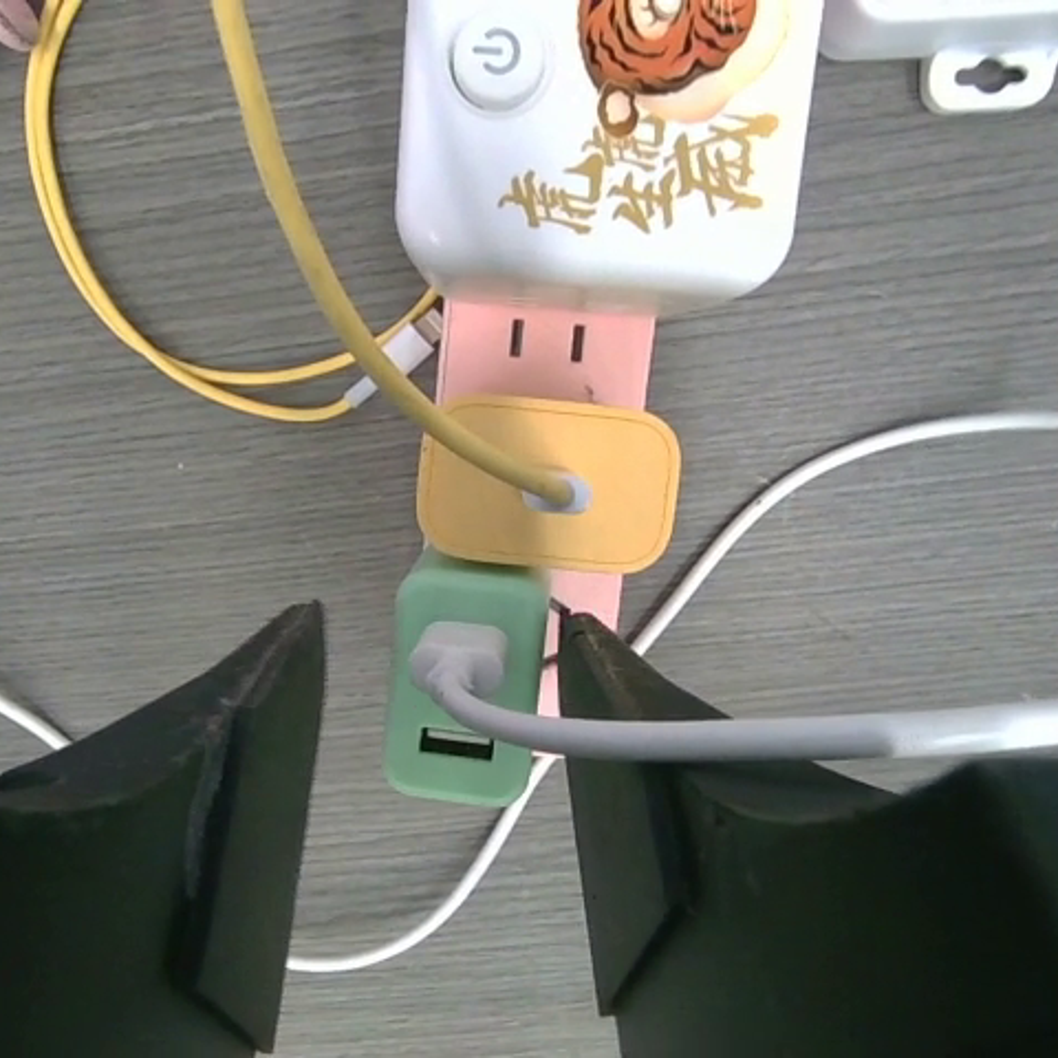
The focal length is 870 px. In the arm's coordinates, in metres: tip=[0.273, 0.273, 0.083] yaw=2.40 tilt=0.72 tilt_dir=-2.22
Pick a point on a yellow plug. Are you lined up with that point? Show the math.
Yellow plug: at (545, 481)
Spot straight below the gripper: (439, 632)
Offset right in the picture ≈ 0.017 m
Offset up in the picture ≈ 0.027 m
Picture right, in the arm's axes = (cos(yaw), sin(yaw)) = (cos(2.40), sin(2.40)) = (-0.737, 0.675)
Picture up, in the arm's axes = (-sin(yaw), cos(yaw)) = (-0.675, -0.737)
Move = offset right · picture right + offset up · picture up = 0.017 · (-0.737, 0.675) + 0.027 · (-0.675, -0.737) = (-0.031, -0.008) m
Target = tip + move = (0.273, 0.273) + (-0.031, -0.008) = (0.242, 0.265) m
Distance to move = √((-0.031)² + (-0.008)²) = 0.032 m
Lined up (within 0.02 m)? 0.032 ≥ 0.02, so no
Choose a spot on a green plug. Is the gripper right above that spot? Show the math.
Green plug: at (450, 748)
Spot straight below the gripper: (439, 632)
Offset right in the picture ≈ 0.003 m
Offset up in the picture ≈ -0.019 m
Picture right, in the arm's axes = (cos(yaw), sin(yaw)) = (cos(2.40), sin(2.40)) = (-0.737, 0.675)
Picture up, in the arm's axes = (-sin(yaw), cos(yaw)) = (-0.675, -0.737)
Move = offset right · picture right + offset up · picture up = 0.003 · (-0.737, 0.675) + (-0.019) · (-0.675, -0.737) = (0.011, 0.016) m
Target = tip + move = (0.273, 0.273) + (0.011, 0.016) = (0.284, 0.289) m
Distance to move = √(0.011² + 0.016²) = 0.019 m
Lined up (within 0.02 m)? 0.019 < 0.02, so yes
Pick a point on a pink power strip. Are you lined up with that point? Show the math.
Pink power strip: at (536, 342)
Spot straight below the gripper: (439, 632)
Offset right in the picture ≈ 0.016 m
Offset up in the picture ≈ 0.050 m
Picture right, in the arm's axes = (cos(yaw), sin(yaw)) = (cos(2.40), sin(2.40)) = (-0.737, 0.675)
Picture up, in the arm's axes = (-sin(yaw), cos(yaw)) = (-0.675, -0.737)
Move = offset right · picture right + offset up · picture up = 0.016 · (-0.737, 0.675) + 0.050 · (-0.675, -0.737) = (-0.046, -0.026) m
Target = tip + move = (0.273, 0.273) + (-0.046, -0.026) = (0.227, 0.247) m
Distance to move = √((-0.046)² + (-0.026)²) = 0.053 m
Lined up (within 0.02 m)? 0.053 ≥ 0.02, so no
